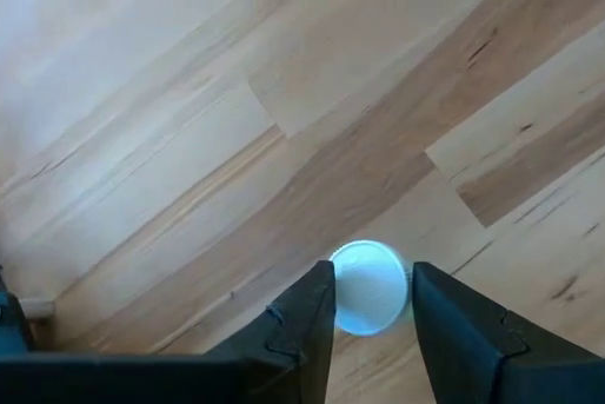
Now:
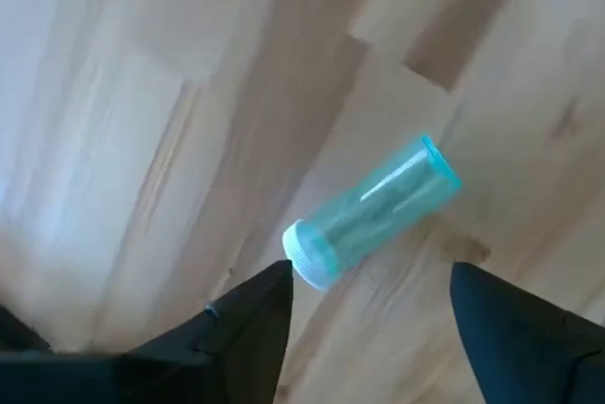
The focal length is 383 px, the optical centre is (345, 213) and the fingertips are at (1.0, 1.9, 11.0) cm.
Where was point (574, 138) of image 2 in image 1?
[569, 306]
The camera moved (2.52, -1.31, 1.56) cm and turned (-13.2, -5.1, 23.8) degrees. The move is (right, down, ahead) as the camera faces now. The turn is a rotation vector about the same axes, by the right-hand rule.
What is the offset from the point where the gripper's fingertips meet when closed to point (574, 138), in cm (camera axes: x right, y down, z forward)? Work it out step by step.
Same point in image 1: (569, 306)
Lens distortion: small
Corrected for the turn = (569, 306) rotated by (13.2, 5.1, -23.8) degrees = (618, 111)
Disparity in x = 618 - 574 = 44 px
Pixels from centre = 618 - 345 = 273 px
Depth = (focal length * move right - pixels from centre * move ahead) / disparity = (383 * 2.52 - 273 * 1.56) / 44 = (965.16 - 425.88) / 44 = 539.28 / 44 = 12.3 cm
Right of the camera = (x - centre x) * depth / focal length = (574 - 345) * 12.3 / 383 = 7.4 cm
Down from the camera = (y - centre y) * depth / focal length = (138 - 213) * 12.3 / 383 = -2.4 cm
From the fingertips = (right, down, depth) - fingertips = (7.4, -2.4, 12.3) - (1.0, 1.9, 11.0) = (6.4, -4.3, 1.3) cm
Would closing now pinch that exact spot? no
